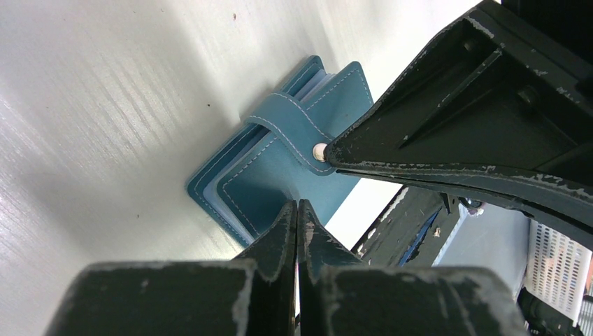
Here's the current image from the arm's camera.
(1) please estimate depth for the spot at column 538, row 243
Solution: 65.8 cm.
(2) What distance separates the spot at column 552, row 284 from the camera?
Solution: 67.7 cm.
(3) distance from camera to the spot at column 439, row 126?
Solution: 11.5 cm.
